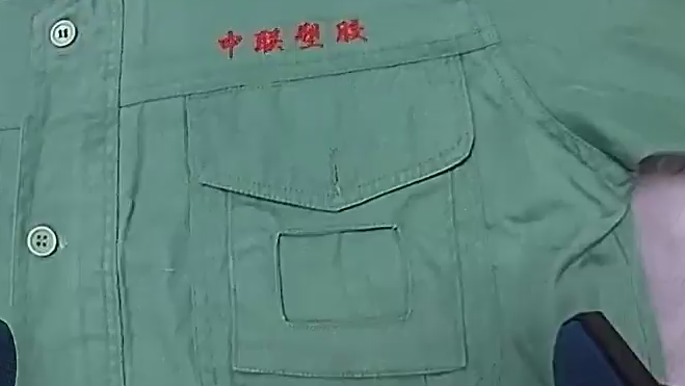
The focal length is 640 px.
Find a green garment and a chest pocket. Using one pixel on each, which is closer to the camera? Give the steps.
Green garment: pixel (278, 92), depth ≈ 30.5 cm
Chest pocket: pixel (347, 299), depth ≈ 27.1 cm
Compare the depths: 27.1 < 30.5
Closer: chest pocket
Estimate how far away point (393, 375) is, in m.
0.256
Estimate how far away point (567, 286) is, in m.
0.249
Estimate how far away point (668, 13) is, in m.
0.265
